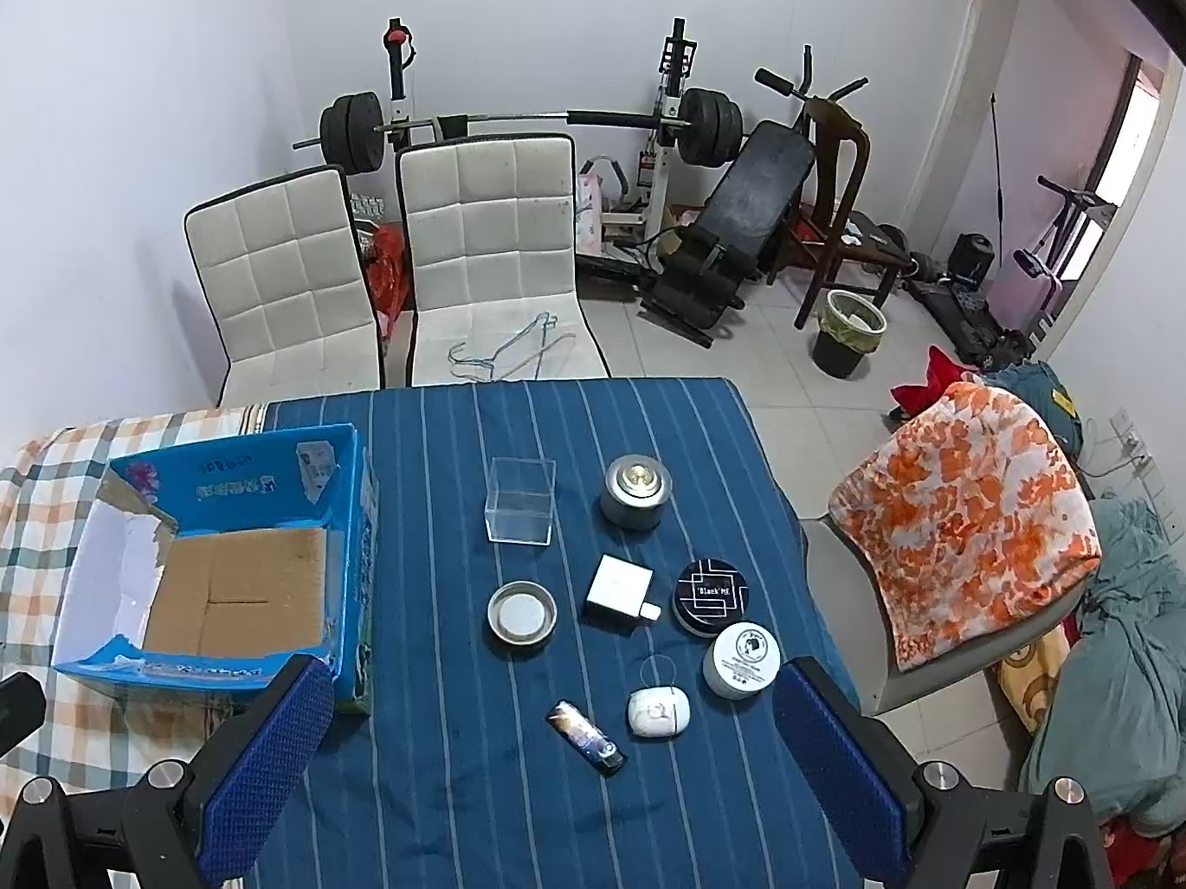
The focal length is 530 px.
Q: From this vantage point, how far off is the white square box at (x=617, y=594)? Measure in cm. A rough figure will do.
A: Maybe 50 cm.
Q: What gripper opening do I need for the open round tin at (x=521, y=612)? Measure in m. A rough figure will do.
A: 0.07 m or so.
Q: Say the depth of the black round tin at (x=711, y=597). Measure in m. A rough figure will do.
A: Roughly 0.50 m from the viewpoint.
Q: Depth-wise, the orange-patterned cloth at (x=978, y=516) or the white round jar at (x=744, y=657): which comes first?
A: It's the white round jar.
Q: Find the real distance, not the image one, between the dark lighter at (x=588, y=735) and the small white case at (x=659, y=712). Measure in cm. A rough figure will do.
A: The distance is about 7 cm.
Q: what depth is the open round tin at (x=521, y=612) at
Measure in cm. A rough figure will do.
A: That's 49 cm.
